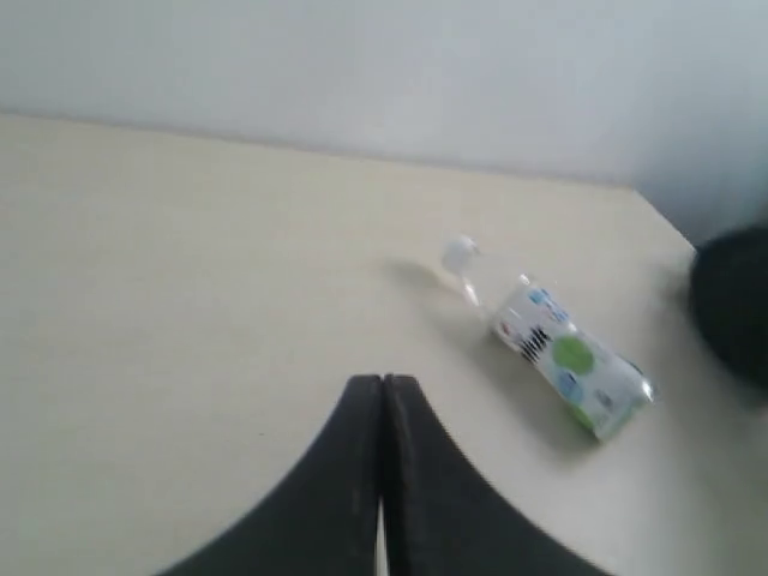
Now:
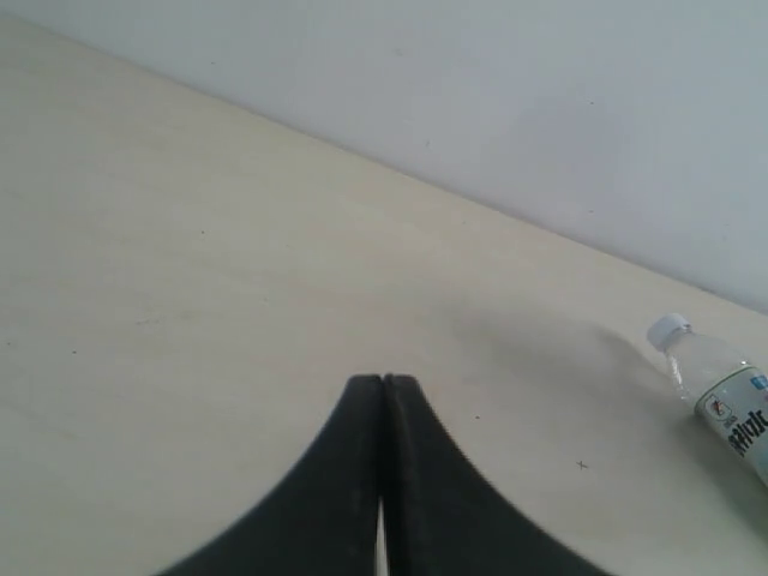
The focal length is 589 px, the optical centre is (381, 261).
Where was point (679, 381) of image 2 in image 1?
[475, 302]
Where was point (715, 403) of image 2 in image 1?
[503, 325]
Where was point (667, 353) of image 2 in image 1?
[461, 276]
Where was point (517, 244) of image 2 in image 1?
[310, 188]
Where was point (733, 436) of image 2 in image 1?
[523, 352]
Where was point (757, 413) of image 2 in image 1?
[538, 329]
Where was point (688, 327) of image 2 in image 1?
[475, 248]
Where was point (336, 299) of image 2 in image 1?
[74, 344]
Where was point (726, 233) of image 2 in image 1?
[519, 123]
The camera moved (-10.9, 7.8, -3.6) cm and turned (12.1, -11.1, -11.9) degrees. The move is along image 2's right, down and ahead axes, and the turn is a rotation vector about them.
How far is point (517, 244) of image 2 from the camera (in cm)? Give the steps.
In image 1: (310, 188)
Lens distortion: small
Corrected for the turn = (310, 188) rotated by (-12.1, 11.1, 11.9) degrees = (428, 311)
Shift in x = 428 - 517 = -89 px
Pixels from centre = 428 - 381 = 47 px
Depth = (focal length · move right - pixels from centre · move ahead) / shift = (589 · (-10.9) - 47 · (-3.6)) / (-89) = (-6420.1 - (-169.2)) / (-89) = -6250.9 / (-89) = 70.2 cm
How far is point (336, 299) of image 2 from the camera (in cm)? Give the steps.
In image 1: (74, 344)
Lens distortion: small
Corrected for the turn = (74, 344) rotated by (-12.1, 11.1, 11.9) degrees = (176, 411)
Shift in x = 176 - 336 = -160 px
Pixels from centre = 176 - 381 = -205 px
Depth = (focal length · move right - pixels from centre · move ahead) / shift = (589 · (-10.9) - (-205) · (-3.6)) / (-160) = (-6420.1 - 738) / (-160) = -7158.1 / (-160) = 44.7 cm
